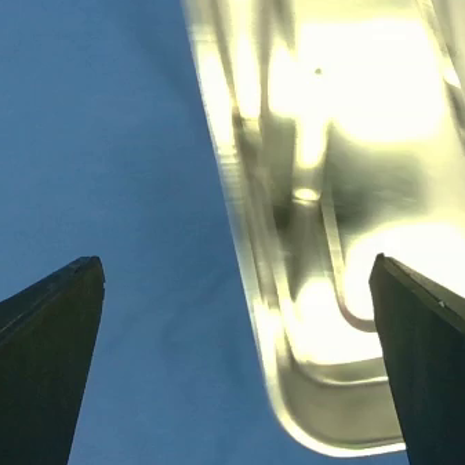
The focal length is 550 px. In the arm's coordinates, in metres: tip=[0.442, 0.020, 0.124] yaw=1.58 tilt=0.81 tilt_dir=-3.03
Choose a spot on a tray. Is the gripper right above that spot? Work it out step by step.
Tray: pixel (409, 180)
Spot straight below the gripper: (252, 240)
Error right in the picture ≈ 0.065 m
Error up in the picture ≈ 0.021 m
Picture right, in the arm's axes = (cos(yaw), sin(yaw)) = (cos(1.58), sin(1.58)) = (-0.009, 1.000)
Picture up, in the arm's axes = (-sin(yaw), cos(yaw)) = (-1.000, -0.009)
Move = error right × picture right + error up × picture up = 0.065 × (-0.009, 1.000) + 0.021 × (-1.000, -0.009) = (-0.022, 0.065) m
New position = tip + move = (0.442, 0.020) + (-0.022, 0.065) = (0.420, 0.085) m
Distance to move = √((-0.022)² + 0.065²) = 0.069 m
Lined up (within 0.02 m)? 0.069 ≥ 0.02, so no
